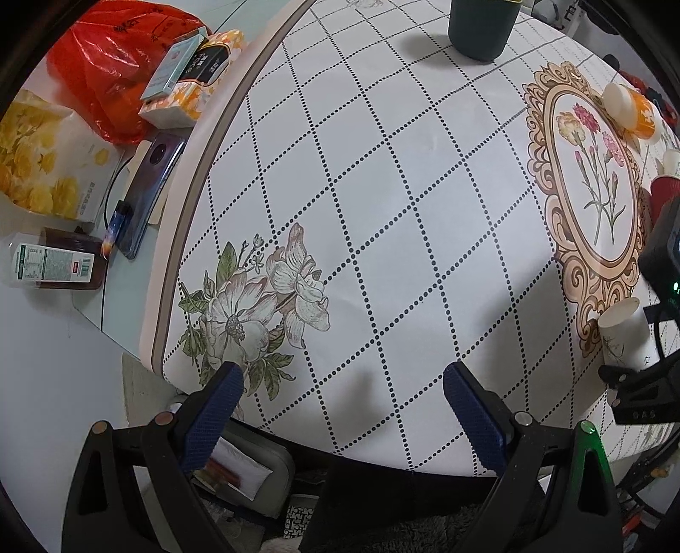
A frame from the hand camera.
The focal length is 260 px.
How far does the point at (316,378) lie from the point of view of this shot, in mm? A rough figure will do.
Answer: About 206 millimeters
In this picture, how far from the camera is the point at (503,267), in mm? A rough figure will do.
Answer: About 183 millimeters
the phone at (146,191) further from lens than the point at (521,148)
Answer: Yes
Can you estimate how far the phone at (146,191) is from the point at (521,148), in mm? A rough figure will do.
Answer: About 417 millimeters
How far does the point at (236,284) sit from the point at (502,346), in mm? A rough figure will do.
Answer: About 235 millimeters
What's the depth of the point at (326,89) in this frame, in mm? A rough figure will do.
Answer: About 210 millimeters
